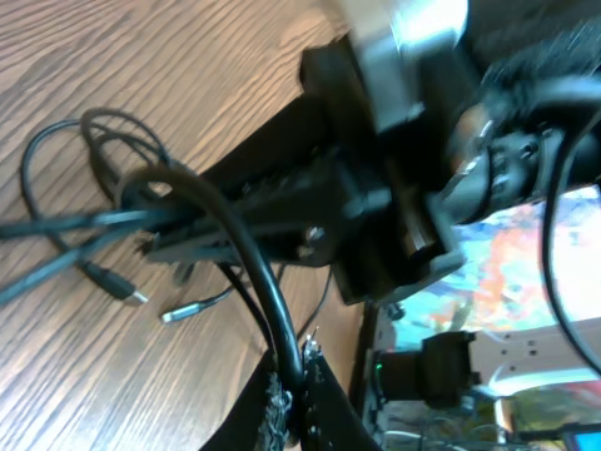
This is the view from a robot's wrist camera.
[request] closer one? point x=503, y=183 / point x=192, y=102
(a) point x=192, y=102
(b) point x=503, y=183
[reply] b
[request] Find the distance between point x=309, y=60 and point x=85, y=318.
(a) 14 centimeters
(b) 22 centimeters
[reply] b
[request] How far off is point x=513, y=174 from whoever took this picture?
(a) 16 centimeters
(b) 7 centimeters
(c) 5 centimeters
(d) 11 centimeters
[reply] a
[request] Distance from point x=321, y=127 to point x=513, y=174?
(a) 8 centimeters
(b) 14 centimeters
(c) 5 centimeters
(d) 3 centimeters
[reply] a
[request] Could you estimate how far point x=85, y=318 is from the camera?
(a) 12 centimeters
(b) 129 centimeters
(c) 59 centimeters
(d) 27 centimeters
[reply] d
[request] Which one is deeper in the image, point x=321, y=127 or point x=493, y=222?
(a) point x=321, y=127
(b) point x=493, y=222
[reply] b
